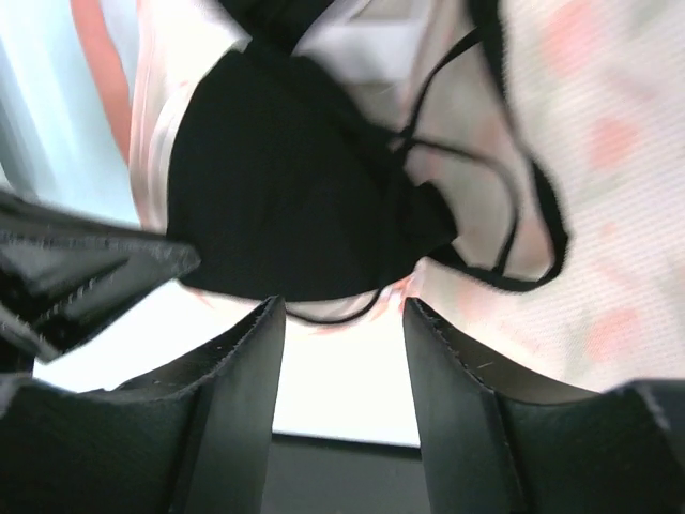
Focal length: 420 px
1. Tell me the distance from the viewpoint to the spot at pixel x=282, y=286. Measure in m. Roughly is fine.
0.23
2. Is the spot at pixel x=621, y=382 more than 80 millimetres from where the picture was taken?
yep
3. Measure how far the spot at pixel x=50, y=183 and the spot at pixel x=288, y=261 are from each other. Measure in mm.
245
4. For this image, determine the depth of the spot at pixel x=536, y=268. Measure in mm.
203
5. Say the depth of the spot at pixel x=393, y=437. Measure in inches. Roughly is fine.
11
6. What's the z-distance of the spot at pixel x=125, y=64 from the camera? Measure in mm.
269
